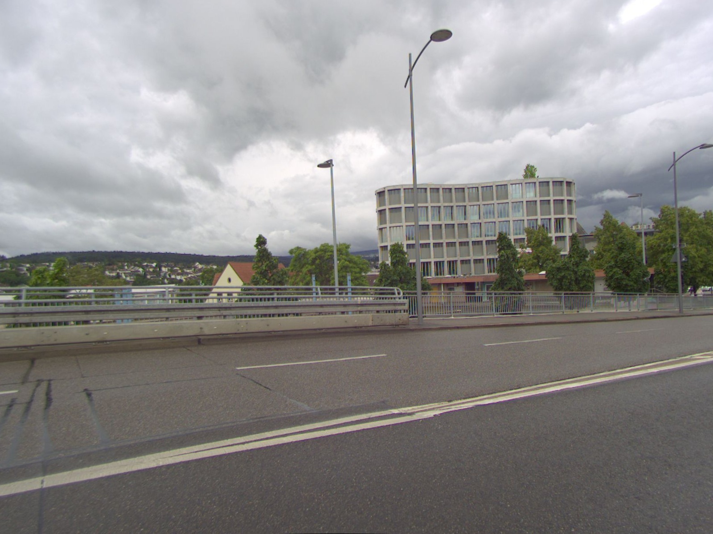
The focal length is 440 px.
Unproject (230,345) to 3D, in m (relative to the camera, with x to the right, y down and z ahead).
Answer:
(-3.05, 1.82, 10.44)

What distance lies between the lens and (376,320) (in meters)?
13.0

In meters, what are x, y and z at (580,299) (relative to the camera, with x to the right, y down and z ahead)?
(12.00, 1.69, 24.06)

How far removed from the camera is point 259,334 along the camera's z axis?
10782 mm

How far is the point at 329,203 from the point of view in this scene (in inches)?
648

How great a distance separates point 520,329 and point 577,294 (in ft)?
43.3

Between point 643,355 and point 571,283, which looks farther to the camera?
point 571,283

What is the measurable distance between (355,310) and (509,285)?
35.9ft

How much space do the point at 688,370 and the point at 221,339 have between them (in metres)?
8.90

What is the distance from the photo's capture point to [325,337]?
38.3 ft

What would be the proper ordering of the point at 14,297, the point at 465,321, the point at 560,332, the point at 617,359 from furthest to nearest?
the point at 465,321
the point at 560,332
the point at 14,297
the point at 617,359

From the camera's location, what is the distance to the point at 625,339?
10.7 m

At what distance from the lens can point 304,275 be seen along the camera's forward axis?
6008 centimetres

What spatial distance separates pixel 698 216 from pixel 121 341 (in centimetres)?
6511

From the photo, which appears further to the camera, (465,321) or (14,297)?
(465,321)

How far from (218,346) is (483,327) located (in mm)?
7983

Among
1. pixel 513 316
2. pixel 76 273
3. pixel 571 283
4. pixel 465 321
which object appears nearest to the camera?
pixel 465 321

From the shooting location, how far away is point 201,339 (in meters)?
9.96

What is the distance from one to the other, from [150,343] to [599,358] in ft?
29.6

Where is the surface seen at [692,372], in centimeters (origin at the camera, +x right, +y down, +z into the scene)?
(510, 154, 689)

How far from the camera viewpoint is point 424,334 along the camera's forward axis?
11.5 metres

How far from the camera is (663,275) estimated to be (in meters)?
30.8

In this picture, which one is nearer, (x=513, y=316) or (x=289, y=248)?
(x=513, y=316)
